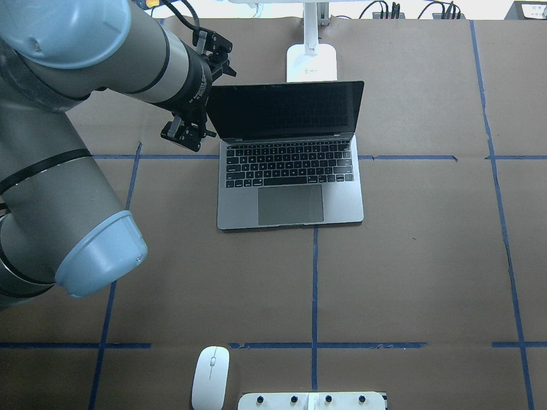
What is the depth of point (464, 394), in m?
0.730
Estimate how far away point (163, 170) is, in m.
0.885
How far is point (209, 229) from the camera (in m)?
0.834
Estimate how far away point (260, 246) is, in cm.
82.2
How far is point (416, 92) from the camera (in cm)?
96.7
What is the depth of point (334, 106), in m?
0.931
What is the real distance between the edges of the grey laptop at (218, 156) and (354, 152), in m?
0.303
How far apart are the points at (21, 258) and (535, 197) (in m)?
0.888
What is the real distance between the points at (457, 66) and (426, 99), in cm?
13.0
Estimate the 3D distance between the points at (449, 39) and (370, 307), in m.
0.709
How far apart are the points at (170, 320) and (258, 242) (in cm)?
22.3
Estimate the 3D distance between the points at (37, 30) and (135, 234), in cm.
17.1
